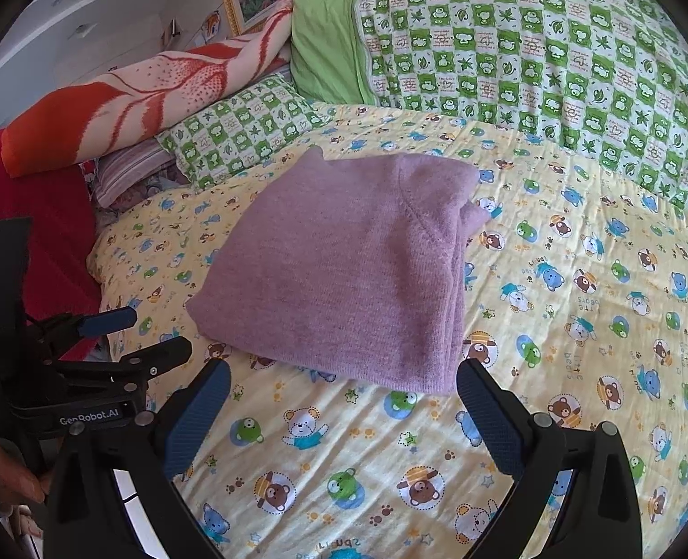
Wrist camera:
Could you estimate how far point [298, 295] is from the camera, in inches?
7.7 inches
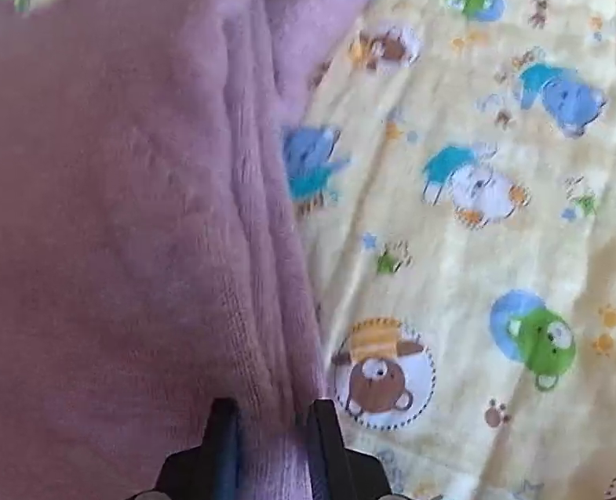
Could you estimate how far point [122, 268] is from the camera, in inches?
4.2 inches
